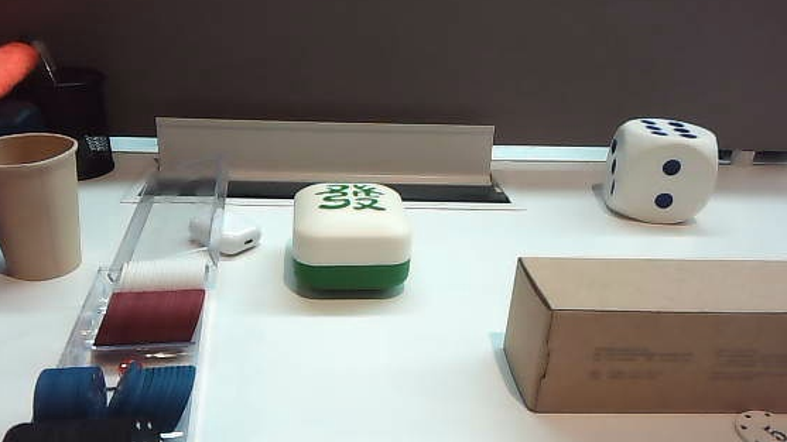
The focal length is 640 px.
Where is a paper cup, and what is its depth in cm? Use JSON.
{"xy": [26, 172], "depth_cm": 43.6}
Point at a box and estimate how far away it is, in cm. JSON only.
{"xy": [609, 335], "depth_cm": 34.2}
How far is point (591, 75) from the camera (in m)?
0.71
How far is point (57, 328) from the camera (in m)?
0.43
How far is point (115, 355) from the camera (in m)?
0.38
